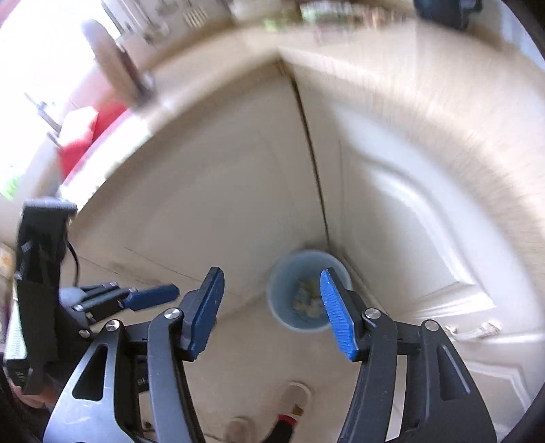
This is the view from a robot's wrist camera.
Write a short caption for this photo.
Open gripper beside white kitchen cabinets
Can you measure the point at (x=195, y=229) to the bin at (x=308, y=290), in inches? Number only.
20.3
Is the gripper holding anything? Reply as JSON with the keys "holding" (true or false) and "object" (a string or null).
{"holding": false, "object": null}
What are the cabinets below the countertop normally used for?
They are used for storing things such as dishes, pans and food.
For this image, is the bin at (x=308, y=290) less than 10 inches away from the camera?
No
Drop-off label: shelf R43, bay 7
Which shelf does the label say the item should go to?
Shelf R43
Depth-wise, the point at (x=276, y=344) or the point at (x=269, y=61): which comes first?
point at (x=269, y=61)
